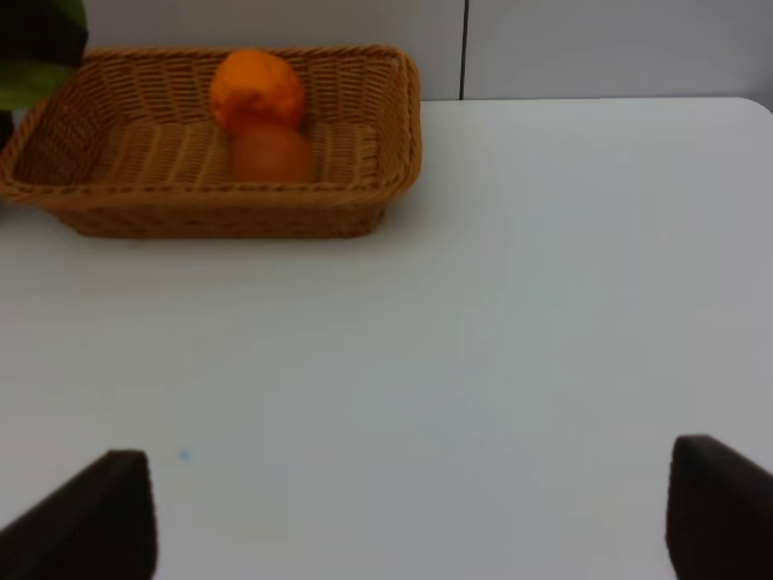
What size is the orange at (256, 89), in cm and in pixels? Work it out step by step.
Actual size ≈ 7.2 cm
Edges: (211, 94), (302, 86)
Apparent size = √((302 − 211)² + (94 − 86)²) = 91 px
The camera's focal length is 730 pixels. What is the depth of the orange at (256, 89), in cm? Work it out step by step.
Depth = focal length × actual size / apparent size = 730 × 7.2 / 91 = 57.8 cm
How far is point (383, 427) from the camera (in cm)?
43.8
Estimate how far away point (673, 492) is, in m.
0.12
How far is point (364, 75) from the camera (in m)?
0.63
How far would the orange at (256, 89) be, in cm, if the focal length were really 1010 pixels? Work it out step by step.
Depth = focal length × actual size / apparent size = 1010 × 7.2 / 91 = 79.9 cm
